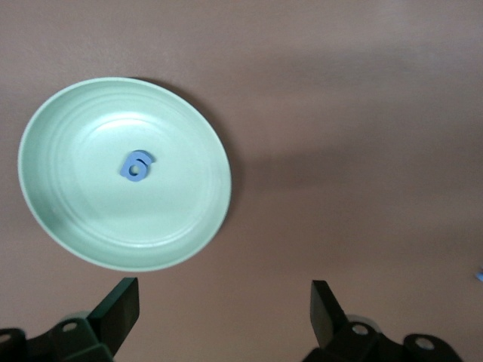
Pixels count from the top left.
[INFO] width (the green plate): 19.7 cm
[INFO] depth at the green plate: 32.0 cm
